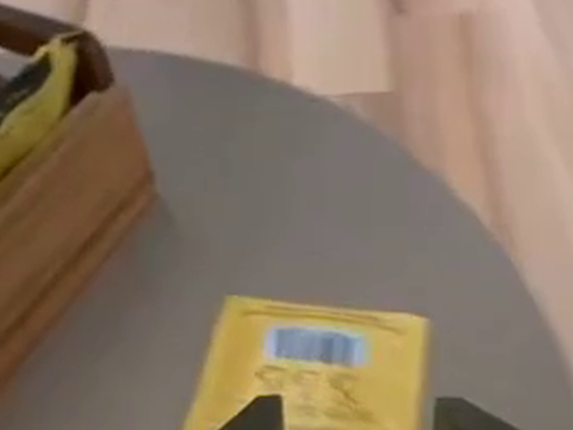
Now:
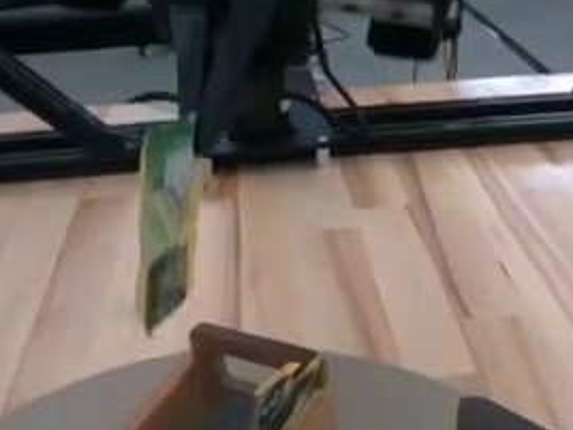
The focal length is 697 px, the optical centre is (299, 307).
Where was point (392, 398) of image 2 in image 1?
[262, 121]
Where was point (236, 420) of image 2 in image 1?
on the gripper
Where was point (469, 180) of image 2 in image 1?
out of view
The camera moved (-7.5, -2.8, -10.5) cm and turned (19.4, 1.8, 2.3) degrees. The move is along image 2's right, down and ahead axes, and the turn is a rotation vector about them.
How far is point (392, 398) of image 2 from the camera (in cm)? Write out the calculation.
Match in image 1: (262, 121)
Lens distortion: small
Without the rotation = (262, 121) rotated by (-19.4, -1.8, -2.3) degrees = (239, 363)
Disparity in x = 239 - 392 = -153 px
Pixels from centre = 239 - 299 = -60 px
Depth = (focal length × move right - pixels from centre × move ahead) / disparity = (697 × (-7.5) - (-60) × (-10.5)) / (-153) = (-5227.5 - 630) / (-153) = -5857.5 / (-153) = 38.3 cm
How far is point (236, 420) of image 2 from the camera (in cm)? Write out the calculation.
Match in image 1: it moves with the camera, so can't triangulate
Estimated depth ≈ 9.4 cm
